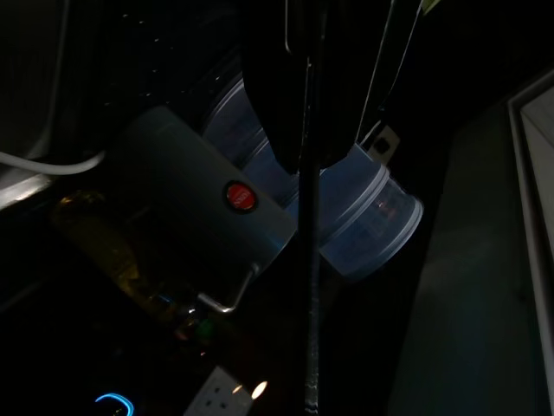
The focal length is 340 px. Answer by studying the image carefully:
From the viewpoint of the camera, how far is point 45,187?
1.336 feet

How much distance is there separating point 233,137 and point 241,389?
0.413m

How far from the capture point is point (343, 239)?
1.971ft

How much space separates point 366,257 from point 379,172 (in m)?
0.145

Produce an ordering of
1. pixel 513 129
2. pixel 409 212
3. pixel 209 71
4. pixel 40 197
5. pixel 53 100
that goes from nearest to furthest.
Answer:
pixel 53 100, pixel 40 197, pixel 209 71, pixel 409 212, pixel 513 129

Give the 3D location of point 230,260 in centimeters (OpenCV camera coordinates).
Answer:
(-5.7, 5.9, 42.3)

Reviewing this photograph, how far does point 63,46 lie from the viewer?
0.294m

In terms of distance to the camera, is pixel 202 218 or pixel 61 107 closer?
pixel 61 107

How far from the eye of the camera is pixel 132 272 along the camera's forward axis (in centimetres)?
47.3

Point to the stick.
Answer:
(311,260)

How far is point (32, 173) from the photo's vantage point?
0.382 meters

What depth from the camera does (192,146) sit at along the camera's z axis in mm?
434

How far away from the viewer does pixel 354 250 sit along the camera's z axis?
593mm

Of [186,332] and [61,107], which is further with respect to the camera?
[186,332]

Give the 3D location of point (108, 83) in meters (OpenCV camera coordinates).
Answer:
(-0.164, -0.126, 0.334)

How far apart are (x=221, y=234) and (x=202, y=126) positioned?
26.2 cm

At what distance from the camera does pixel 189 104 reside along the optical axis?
517 mm

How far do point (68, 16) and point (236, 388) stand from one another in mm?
504
